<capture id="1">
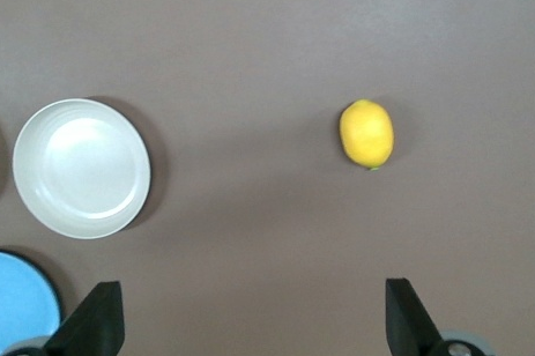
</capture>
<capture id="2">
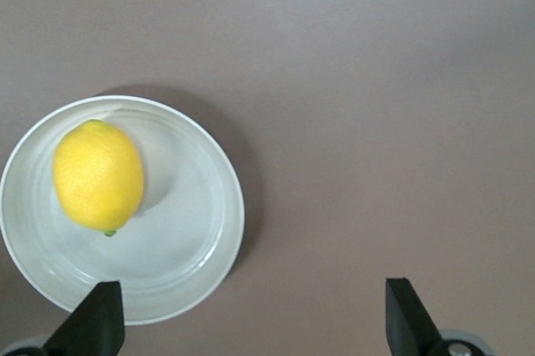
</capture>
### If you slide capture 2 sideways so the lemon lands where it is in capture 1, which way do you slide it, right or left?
right

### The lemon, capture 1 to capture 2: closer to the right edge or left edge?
left edge

